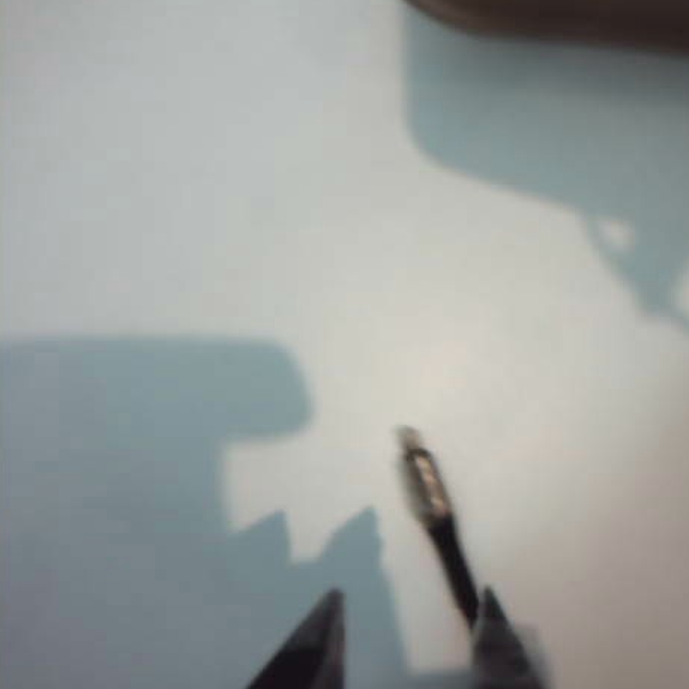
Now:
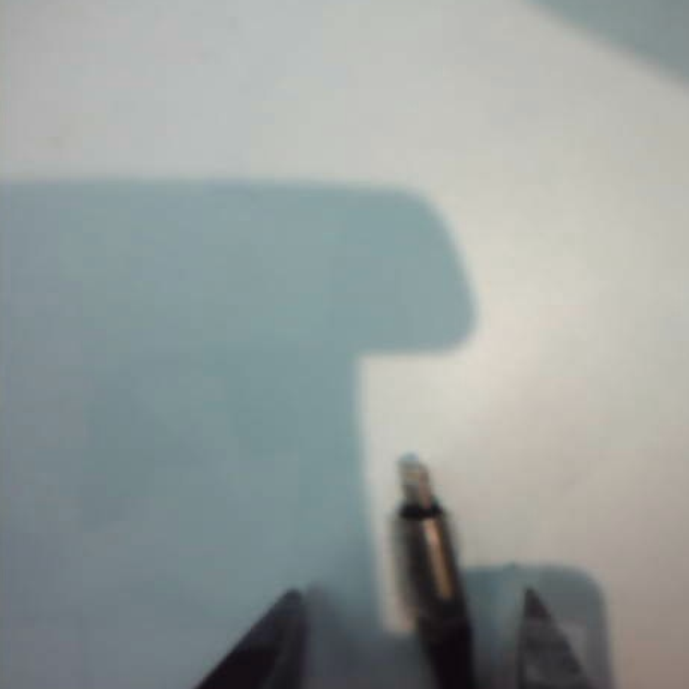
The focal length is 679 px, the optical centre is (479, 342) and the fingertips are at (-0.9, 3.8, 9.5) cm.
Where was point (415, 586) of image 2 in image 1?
[417, 495]
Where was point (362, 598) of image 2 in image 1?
[387, 512]
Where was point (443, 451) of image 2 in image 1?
[420, 421]
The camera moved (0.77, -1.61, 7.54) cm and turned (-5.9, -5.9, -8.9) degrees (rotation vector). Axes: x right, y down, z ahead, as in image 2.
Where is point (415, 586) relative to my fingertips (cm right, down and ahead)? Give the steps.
Match in image 1: (417, 495)
Lens distortion: small
Without the rotation = (417, 495) rotated by (5.9, 5.9, 8.9) degrees = (470, 417)
Shift in y = 417 - 586 = -169 px
Pixels from centre = 417 - 342 = 75 px
Depth = (focal length * move down - pixels from centre * move ahead) / shift = (679 * (-1.61) - 75 * 7.54) / (-169) = (-1093.19 - 565.5) / (-169) = -1658.69 / (-169) = 9.8 cm
Right of the camera = (x - centre x) * depth / focal length = (415 - 479) * 9.8 / 679 = -0.9 cm
Down from the camera = (y - centre y) * depth / focal length = (586 - 342) * 9.8 / 679 = 3.5 cm
From the fingertips = (right, down, depth) - fingertips = (-0.9, 3.5, 9.8) - (-0.9, 3.8, 9.5) = (0.0, -0.3, 0.3) cm
Between the fingers? yes
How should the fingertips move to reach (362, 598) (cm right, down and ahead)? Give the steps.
Match in image 1: (387, 512)
Lens distortion: small
Without the rotation = (387, 512) rotated by (5.9, 5.9, 8.9) degrees = (439, 428)
Shift in y = 428 - 598 = -170 px
Pixels from centre = 428 - 342 = 86 px
Depth = (focal length * move down - pixels from centre * move ahead) / shift = (679 * (-1.61) - 86 * 7.54) / (-170) = (-1093.19 - 648.44) / (-170) = -1741.63 / (-170) = 10.2 cm
Right of the camera = (x - centre x) * depth / focal length = (362 - 479) * 10.2 / 679 = -1.8 cm
Down from the camera = (y - centre y) * depth / focal length = (598 - 342) * 10.2 / 679 = 3.8 cm
From the fingertips = (right, down, depth) - fingertips = (-1.8, 3.8, 10.2) - (-0.9, 3.8, 9.5) = (-0.9, 0.0, 0.7) cm
Between the fingers? maybe
